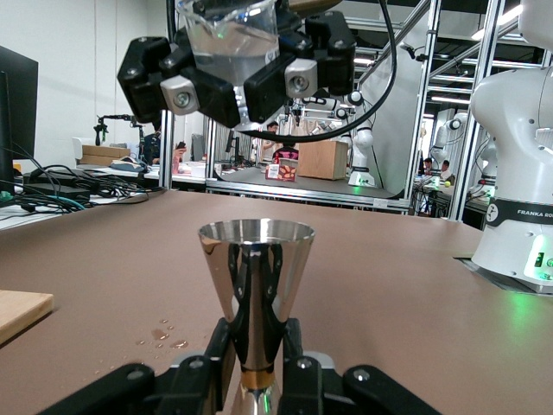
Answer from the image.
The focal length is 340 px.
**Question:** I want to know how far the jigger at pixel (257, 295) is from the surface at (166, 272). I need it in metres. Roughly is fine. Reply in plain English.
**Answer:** The distance from the jigger at pixel (257, 295) to the surface at (166, 272) is 0.43 m.

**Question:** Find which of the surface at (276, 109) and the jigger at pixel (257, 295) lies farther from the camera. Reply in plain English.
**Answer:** Depth comparison of the surface at (276, 109) and the jigger at pixel (257, 295): the farther is the surface at (276, 109).

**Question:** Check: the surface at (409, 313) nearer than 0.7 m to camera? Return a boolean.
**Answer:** True

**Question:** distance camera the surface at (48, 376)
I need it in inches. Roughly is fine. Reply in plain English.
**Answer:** From where the picture was taken, the surface at (48, 376) is about 11 in away.

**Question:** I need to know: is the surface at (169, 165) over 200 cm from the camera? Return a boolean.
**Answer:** False

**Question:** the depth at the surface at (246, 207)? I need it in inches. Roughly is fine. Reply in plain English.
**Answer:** The estimated depth of the surface at (246, 207) from the camera is 46 in.

